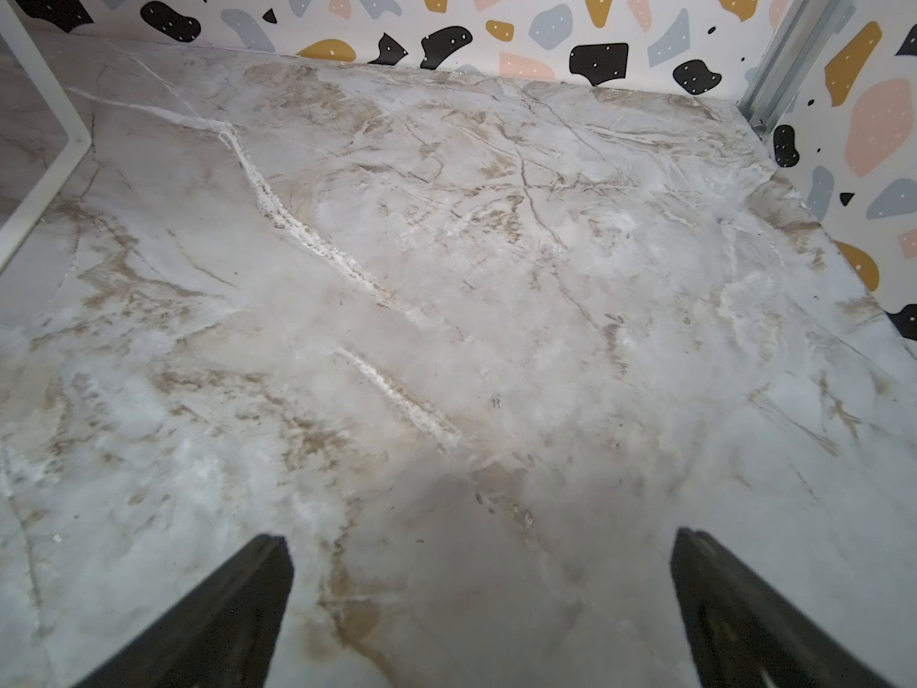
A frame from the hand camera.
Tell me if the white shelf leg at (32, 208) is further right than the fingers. nope
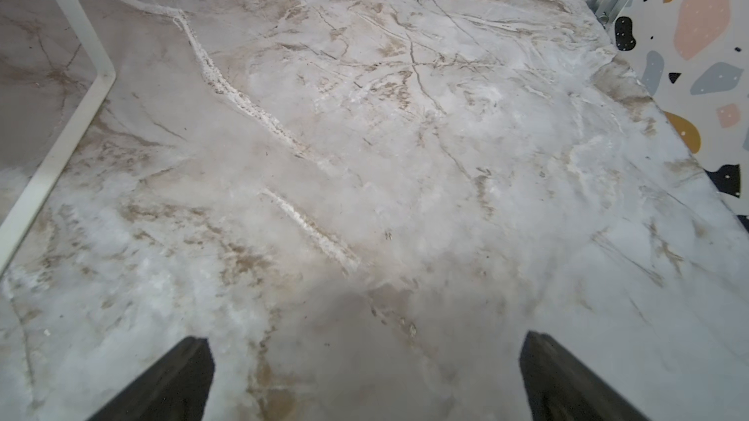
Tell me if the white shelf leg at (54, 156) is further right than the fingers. nope
